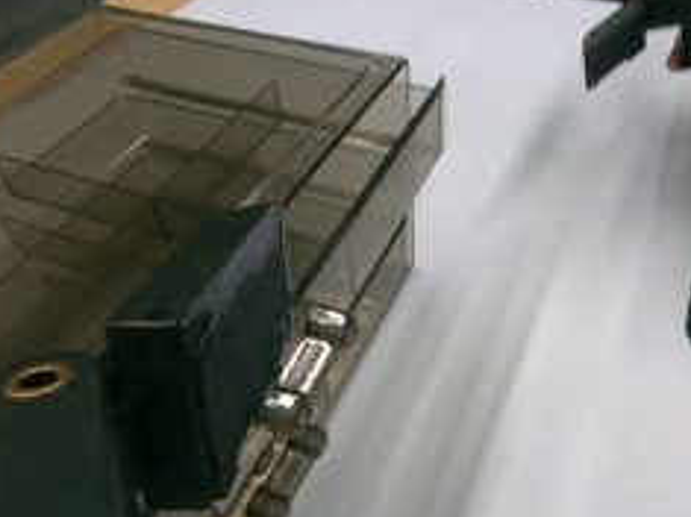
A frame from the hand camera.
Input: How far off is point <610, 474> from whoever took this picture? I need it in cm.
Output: 21.7 centimeters.
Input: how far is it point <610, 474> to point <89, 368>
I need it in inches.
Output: 7.8 inches.
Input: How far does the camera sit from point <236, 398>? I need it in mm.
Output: 88 millimeters.
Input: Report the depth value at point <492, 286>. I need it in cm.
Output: 28.4 centimeters.
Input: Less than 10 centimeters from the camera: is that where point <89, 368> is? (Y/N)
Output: Y.
